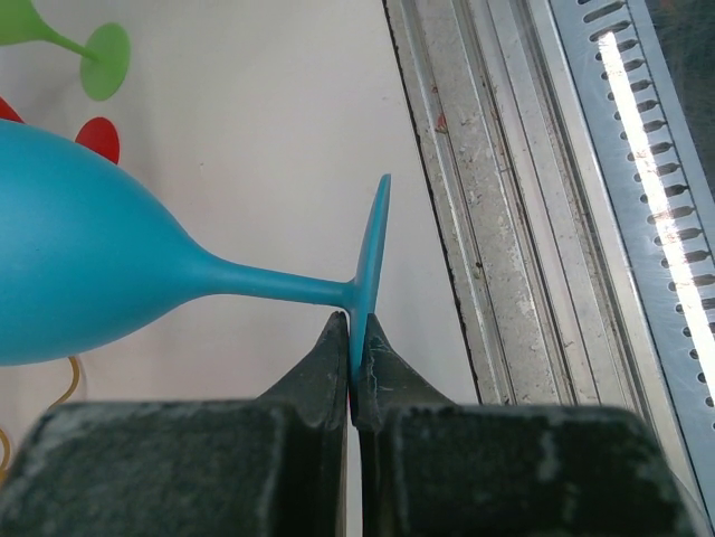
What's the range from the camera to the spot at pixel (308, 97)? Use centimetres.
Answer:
About 31.0 cm.
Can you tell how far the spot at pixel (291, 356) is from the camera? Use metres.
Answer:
It's roughly 0.305 m from the lens.
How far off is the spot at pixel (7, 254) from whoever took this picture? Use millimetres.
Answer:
Maybe 106 mm.
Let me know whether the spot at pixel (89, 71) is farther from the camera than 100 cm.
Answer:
no
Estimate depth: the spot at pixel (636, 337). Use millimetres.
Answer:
Roughly 213 mm.
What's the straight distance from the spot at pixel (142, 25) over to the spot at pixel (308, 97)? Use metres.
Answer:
My estimate is 0.215 m.
